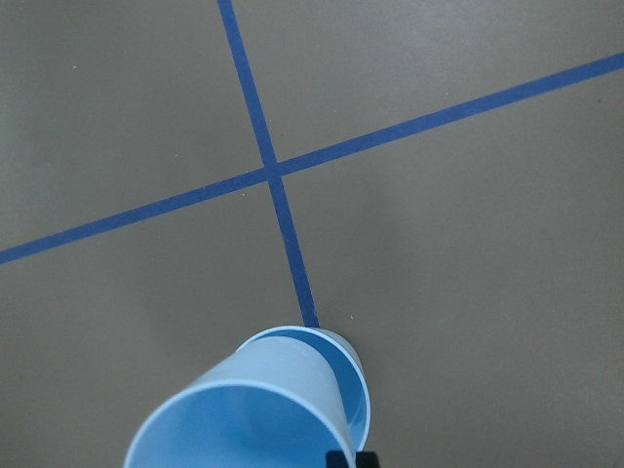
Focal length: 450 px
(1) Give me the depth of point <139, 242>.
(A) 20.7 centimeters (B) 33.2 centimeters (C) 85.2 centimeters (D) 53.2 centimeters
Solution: (B) 33.2 centimeters
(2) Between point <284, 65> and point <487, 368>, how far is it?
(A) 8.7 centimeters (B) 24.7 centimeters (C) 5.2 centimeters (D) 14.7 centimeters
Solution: (B) 24.7 centimeters
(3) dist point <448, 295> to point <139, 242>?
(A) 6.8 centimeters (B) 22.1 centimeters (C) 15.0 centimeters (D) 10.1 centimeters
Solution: (B) 22.1 centimeters
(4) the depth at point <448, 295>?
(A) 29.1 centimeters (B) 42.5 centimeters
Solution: (A) 29.1 centimeters
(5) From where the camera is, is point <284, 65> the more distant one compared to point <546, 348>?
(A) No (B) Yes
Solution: (B) Yes
